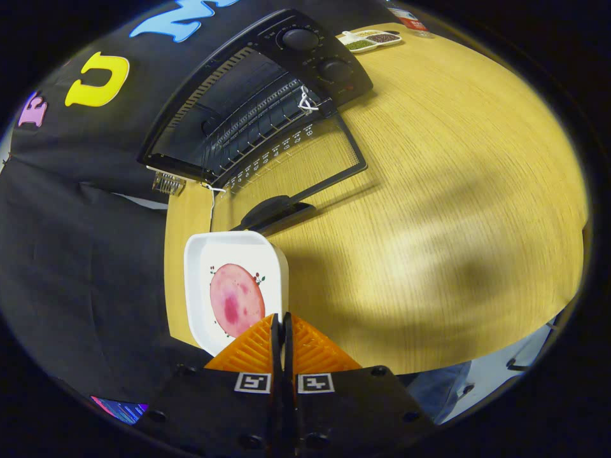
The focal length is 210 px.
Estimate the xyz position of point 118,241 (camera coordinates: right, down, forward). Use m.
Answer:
(-0.621, 0.045, 0.468)

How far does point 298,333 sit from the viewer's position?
110mm

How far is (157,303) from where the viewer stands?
0.52 meters

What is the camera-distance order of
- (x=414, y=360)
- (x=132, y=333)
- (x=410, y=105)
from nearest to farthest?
(x=414, y=360) → (x=410, y=105) → (x=132, y=333)

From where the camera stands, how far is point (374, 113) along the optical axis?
0.21m

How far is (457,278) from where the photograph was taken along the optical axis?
140 millimetres

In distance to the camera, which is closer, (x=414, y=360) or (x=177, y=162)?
(x=414, y=360)

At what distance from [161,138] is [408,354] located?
438 millimetres

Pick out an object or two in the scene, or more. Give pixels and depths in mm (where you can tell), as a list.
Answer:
- wire rack (257, 121)
- black toaster oven (257, 83)
- wooden table (448, 191): 157 mm
- small divided tray (372, 40)
- white rounded-square dish (206, 255)

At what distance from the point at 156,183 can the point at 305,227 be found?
535 mm

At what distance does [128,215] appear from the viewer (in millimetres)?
526

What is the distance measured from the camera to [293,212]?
0.749 ft

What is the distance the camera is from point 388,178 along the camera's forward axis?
0.639 ft

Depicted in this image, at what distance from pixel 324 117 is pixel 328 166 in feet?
0.24

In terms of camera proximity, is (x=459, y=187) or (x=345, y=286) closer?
(x=459, y=187)

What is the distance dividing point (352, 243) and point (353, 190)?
66mm

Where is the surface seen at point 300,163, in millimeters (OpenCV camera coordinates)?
(-6, -102, 264)

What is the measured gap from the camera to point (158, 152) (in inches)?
9.52
